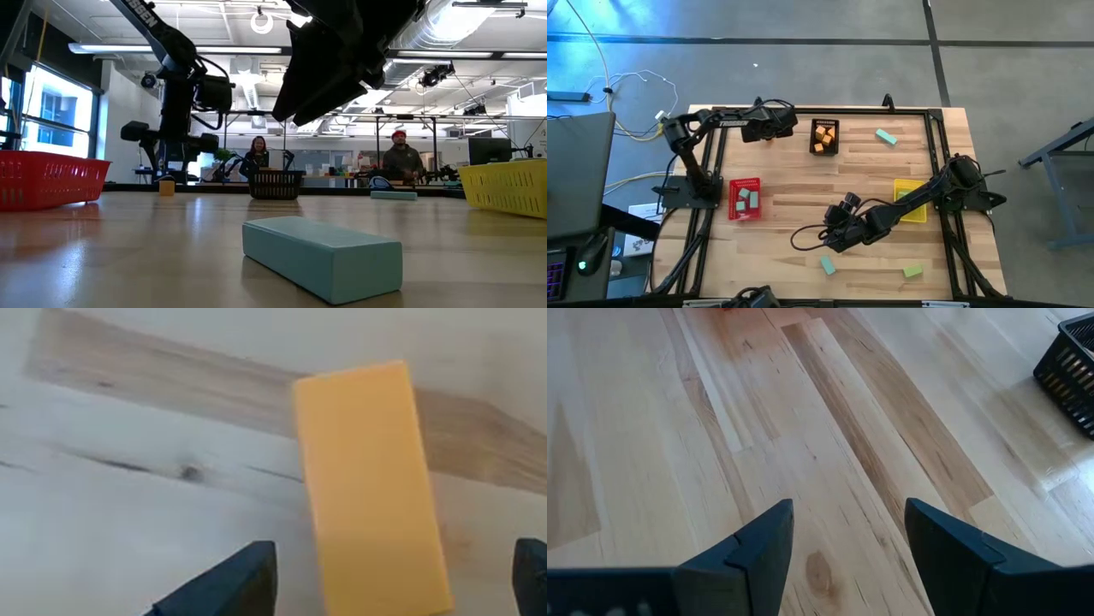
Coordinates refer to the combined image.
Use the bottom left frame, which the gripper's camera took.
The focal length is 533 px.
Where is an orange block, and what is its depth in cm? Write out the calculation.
Pixel: (370, 492)
Opposite edges: (310, 507), (432, 486)
Size in the image = √((432 - 310)² + (507 - 486)²) = 124 px
True size ≈ 2.9 cm
Depth = focal length · true size / size in the image = 533 · 2.9 / 124 = 12.5 cm
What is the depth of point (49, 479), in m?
0.168
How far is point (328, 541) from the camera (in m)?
0.125
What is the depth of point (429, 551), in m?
0.123
